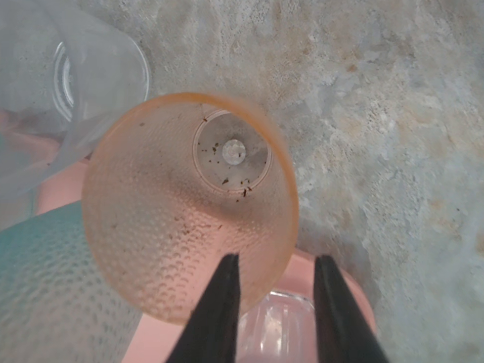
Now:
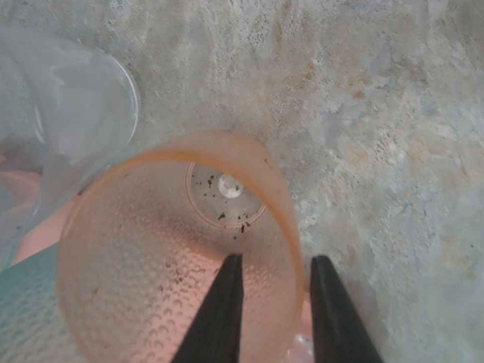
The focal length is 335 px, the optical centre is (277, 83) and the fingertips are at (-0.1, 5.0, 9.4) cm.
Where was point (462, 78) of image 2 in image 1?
[447, 53]
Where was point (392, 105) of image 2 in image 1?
[382, 77]
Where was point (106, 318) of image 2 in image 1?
[123, 251]
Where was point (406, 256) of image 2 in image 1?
[397, 219]
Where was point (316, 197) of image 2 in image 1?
[313, 164]
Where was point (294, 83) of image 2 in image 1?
[293, 58]
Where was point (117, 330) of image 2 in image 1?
[133, 262]
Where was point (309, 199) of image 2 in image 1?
[306, 165]
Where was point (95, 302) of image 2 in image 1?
[114, 236]
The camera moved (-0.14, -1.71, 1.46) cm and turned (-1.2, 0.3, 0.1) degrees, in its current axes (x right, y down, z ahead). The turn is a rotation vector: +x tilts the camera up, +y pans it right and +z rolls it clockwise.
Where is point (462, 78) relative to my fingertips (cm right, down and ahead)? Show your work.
Same point in image 1: (447, 53)
Lens distortion: small
With the camera's turn undone = (447, 53) rotated by (1.2, -0.3, -0.1) degrees = (445, 46)
Disparity in y = 46 - 78 = -32 px
Pixels from centre = 46 - 83 = -37 px
Depth = (focal length * move down - pixels from centre * move ahead) / disparity = (335 * (-1.71) - (-37) * 1.46) / (-32) = (-572.85 - (-54.02)) / (-32) = -518.83 / (-32) = 16.2 cm
Right of the camera = (x - centre x) * depth / focal length = (462 - 277) * 16.2 / 335 = 8.9 cm
Down from the camera = (y - centre y) * depth / focal length = (78 - 83) * 16.2 / 335 = -0.2 cm
From the fingertips = (right, down, depth) - fingertips = (8.9, -0.2, 16.2) - (-0.1, 5.0, 9.4) = (9.0, -5.2, 6.8) cm
Would closing now pinch that exact spot? no
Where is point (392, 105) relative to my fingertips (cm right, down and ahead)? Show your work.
Same point in image 1: (382, 77)
Lens distortion: small
With the camera's turn undone = (382, 77) rotated by (1.2, -0.3, -0.1) degrees = (380, 70)
Disparity in y = 70 - 105 = -35 px
Pixels from centre = 70 - 83 = -13 px
Depth = (focal length * move down - pixels from centre * move ahead) / disparity = (335 * (-1.71) - (-13) * 1.46) / (-35) = (-572.85 - (-18.98)) / (-35) = -553.87 / (-35) = 15.8 cm
Right of the camera = (x - centre x) * depth / focal length = (392 - 277) * 15.8 / 335 = 5.4 cm
Down from the camera = (y - centre y) * depth / focal length = (105 - 83) * 15.8 / 335 = 1.0 cm
From the fingertips = (right, down, depth) - fingertips = (5.4, 1.0, 15.8) - (-0.1, 5.0, 9.4) = (5.5, -4.0, 6.4) cm
Would closing now pinch that exact spot? no
